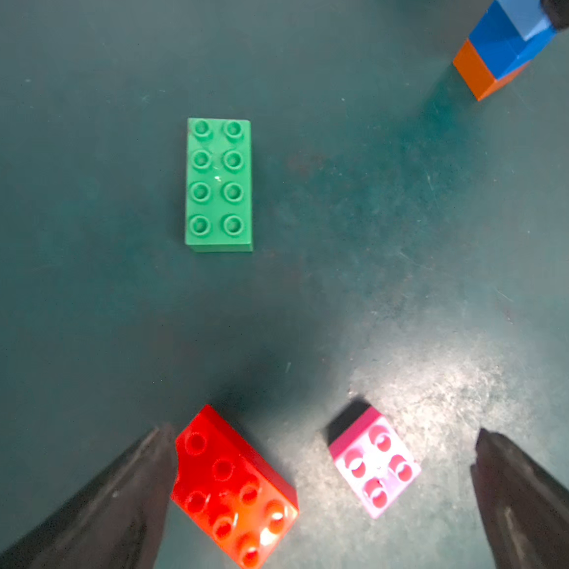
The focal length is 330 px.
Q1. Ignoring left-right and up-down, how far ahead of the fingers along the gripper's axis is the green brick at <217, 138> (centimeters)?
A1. 11.7 centimeters

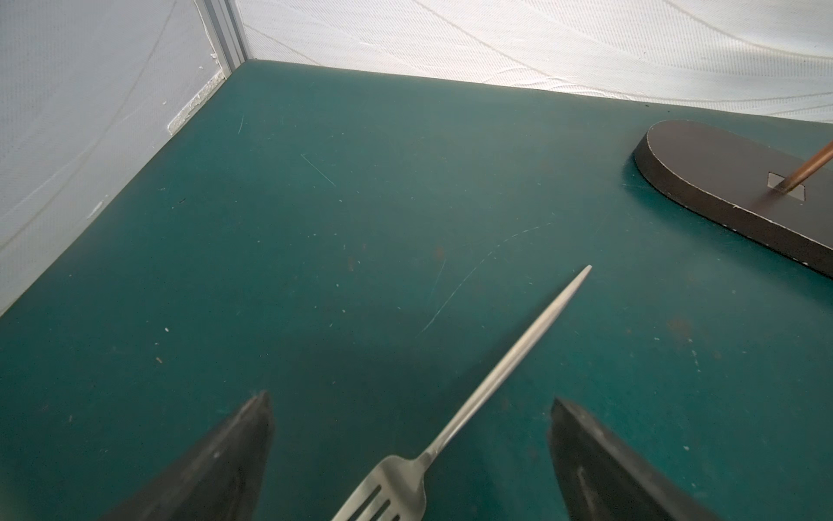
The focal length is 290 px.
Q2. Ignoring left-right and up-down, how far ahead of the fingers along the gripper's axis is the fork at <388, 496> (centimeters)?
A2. 0.7 centimeters

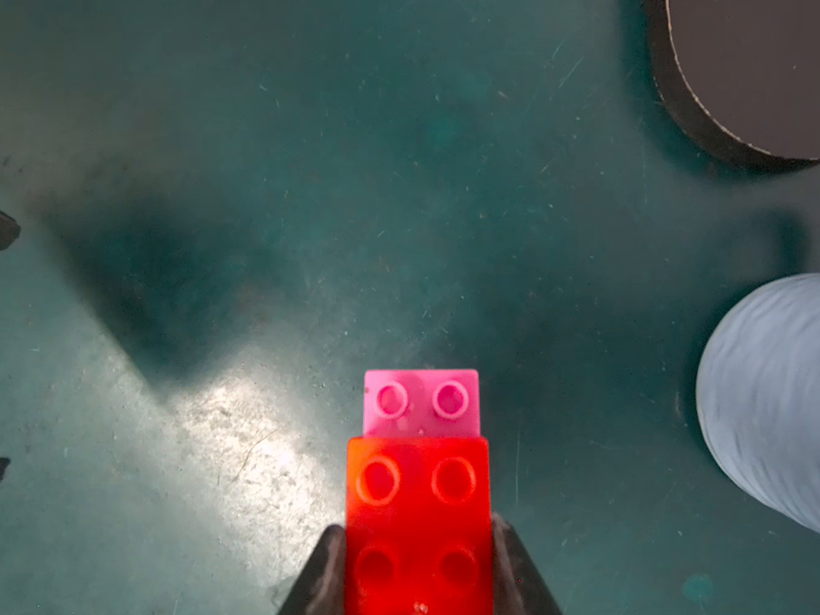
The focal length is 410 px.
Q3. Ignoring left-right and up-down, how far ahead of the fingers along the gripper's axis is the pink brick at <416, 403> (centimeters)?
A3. 1.0 centimeters

